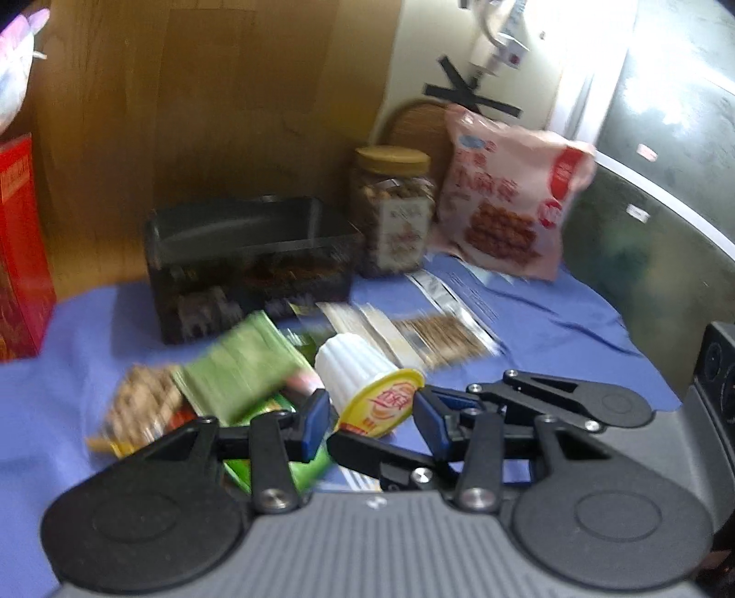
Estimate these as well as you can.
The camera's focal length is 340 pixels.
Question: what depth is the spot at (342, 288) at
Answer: About 14.2 inches

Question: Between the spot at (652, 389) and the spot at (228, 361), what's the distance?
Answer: About 20.9 inches

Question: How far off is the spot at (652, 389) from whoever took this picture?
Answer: About 14.5 inches

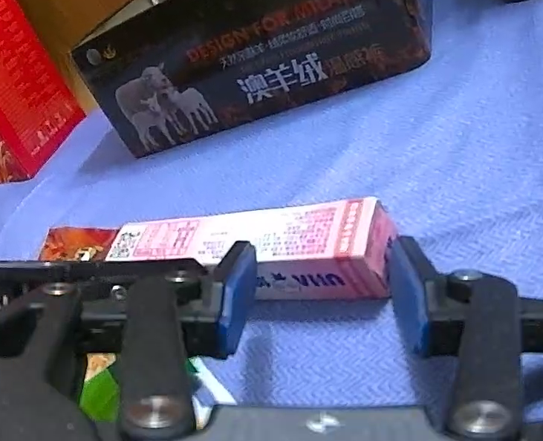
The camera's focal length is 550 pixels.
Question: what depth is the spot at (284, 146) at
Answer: About 10.7 inches

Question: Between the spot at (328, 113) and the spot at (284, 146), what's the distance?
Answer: About 1.1 inches

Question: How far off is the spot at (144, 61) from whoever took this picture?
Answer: About 12.1 inches

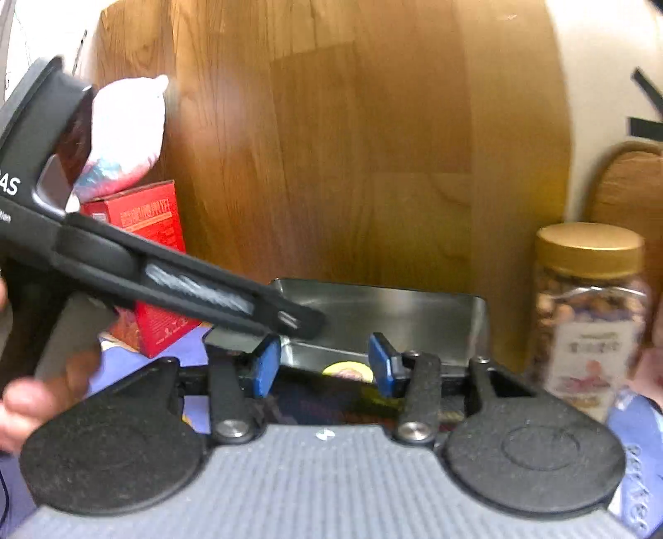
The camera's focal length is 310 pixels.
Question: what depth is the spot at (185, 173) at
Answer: About 15.4 inches

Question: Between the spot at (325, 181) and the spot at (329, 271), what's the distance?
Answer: About 4.1 inches

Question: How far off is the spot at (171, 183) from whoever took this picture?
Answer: About 12.7 inches

